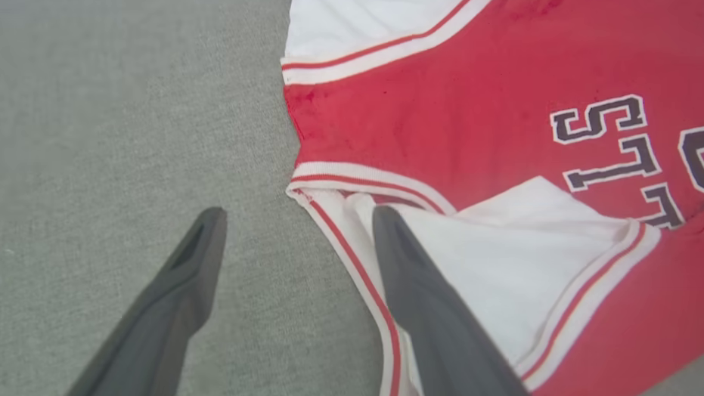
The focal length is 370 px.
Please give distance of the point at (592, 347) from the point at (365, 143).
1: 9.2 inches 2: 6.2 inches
2: 6.2 inches

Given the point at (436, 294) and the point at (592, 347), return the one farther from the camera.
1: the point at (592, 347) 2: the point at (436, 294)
1: the point at (592, 347)

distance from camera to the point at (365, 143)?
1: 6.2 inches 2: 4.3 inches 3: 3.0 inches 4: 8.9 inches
4: 8.9 inches

